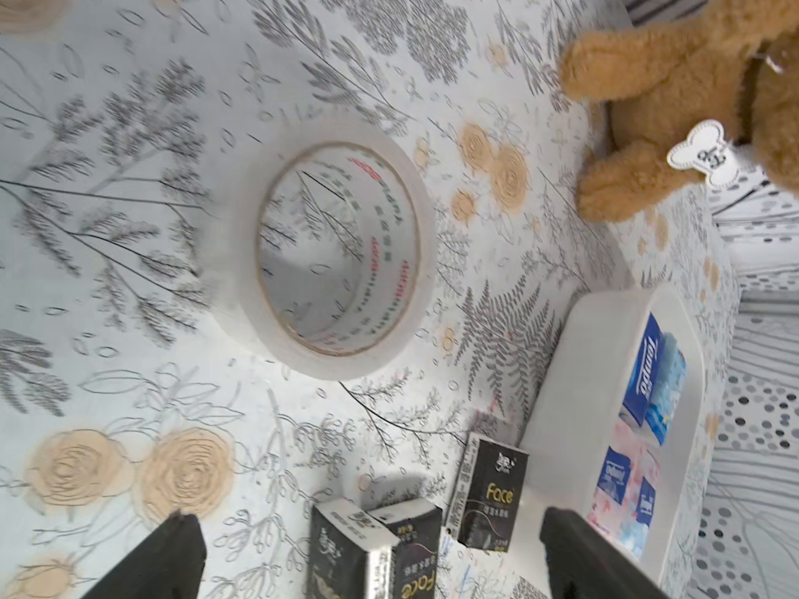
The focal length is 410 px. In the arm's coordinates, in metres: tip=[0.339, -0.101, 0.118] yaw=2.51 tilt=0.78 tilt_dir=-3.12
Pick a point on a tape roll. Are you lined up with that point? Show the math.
Tape roll: pixel (322, 266)
Going straight down, the gripper lands at: (213, 414)
Error right in the picture ≈ 0.055 m
Error up in the picture ≈ 0.061 m
Picture right, in the arm's axes = (cos(yaw), sin(yaw)) = (cos(2.51), sin(2.51)) = (-0.807, 0.590)
Picture up, in the arm's axes = (-sin(yaw), cos(yaw)) = (-0.590, -0.807)
Move = error right × picture right + error up × picture up = 0.055 × (-0.807, 0.590) + 0.061 × (-0.590, -0.807) = (-0.080, -0.017) m
New position = tip + move = (0.339, -0.101) + (-0.080, -0.017) = (0.259, -0.118) m
Length of the move = √((-0.080)² + (-0.017)²) = 0.082 m
Lined up (within 0.02 m)? 0.082 ≥ 0.02, so no
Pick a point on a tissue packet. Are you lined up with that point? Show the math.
Tissue packet: pixel (672, 365)
Going straight down, the gripper lands at: (213, 414)
Error right in the picture ≈ 0.338 m
Error up in the picture ≈ -0.009 m (measured parallel to the ground, though from here the point appears above the landing spot)
Picture right, in the arm's axes = (cos(yaw), sin(yaw)) = (cos(2.51), sin(2.51)) = (-0.807, 0.590)
Picture up, in the arm's axes = (-sin(yaw), cos(yaw)) = (-0.590, -0.807)
Move = error right × picture right + error up × picture up = 0.338 × (-0.807, 0.590) + (-0.009) × (-0.590, -0.807) = (-0.267, 0.207) m
New position = tip + move = (0.339, -0.101) + (-0.267, 0.207) = (0.072, 0.106) m
Length of the move = √((-0.267)² + 0.207²) = 0.338 m
Lined up (within 0.02 m)? 0.338 ≥ 0.02, so no
